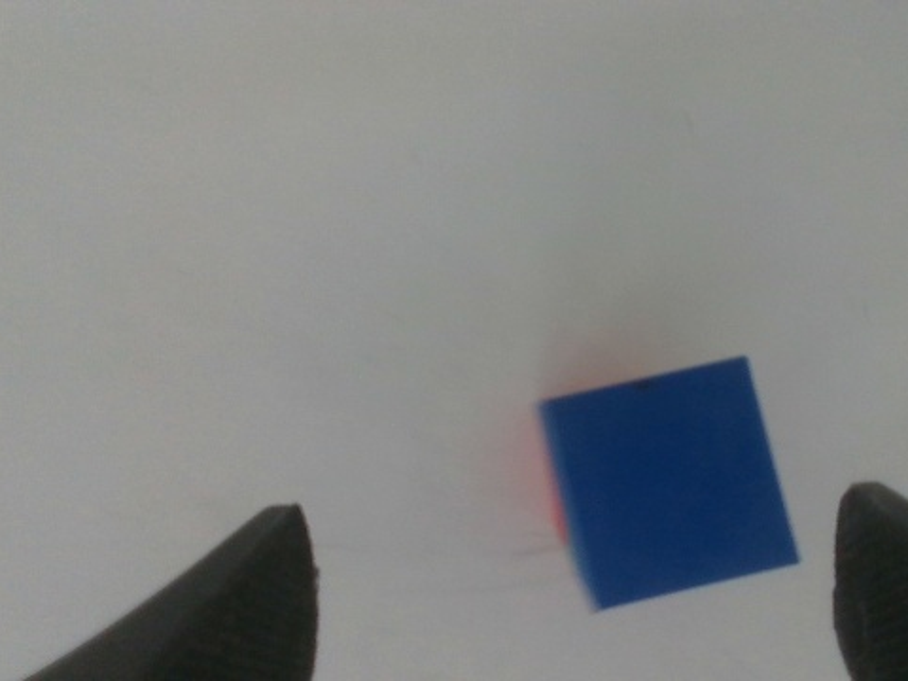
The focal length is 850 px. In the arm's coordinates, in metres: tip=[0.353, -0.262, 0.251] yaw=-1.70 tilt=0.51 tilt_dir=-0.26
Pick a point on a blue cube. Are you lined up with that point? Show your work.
Blue cube: pixel (668, 488)
Spot straight below the gripper: (539, 486)
Offset right in the image: about 0.029 m
Offset up in the image: about 0.003 m
Image right, in the arm's axes = (cos(yaw), sin(yaw)) = (cos(-1.70), sin(-1.70)) = (-0.129, -0.992)
Image up, in the arm's axes = (-sin(yaw), cos(yaw)) = (0.992, -0.129)
Move = offset right * image right + offset up * image up = 0.029 * (-0.129, -0.992) + 0.003 * (0.992, -0.129) = (-0.001, -0.029) m
Target = tip + move = (0.353, -0.262) + (-0.001, -0.029) = (0.352, -0.291) m
Length of the move = sqrt((-0.001)^2 + (-0.029)^2) = 0.029 m
Lined up (within 0.02 m)? 0.029 >= 0.02, so no
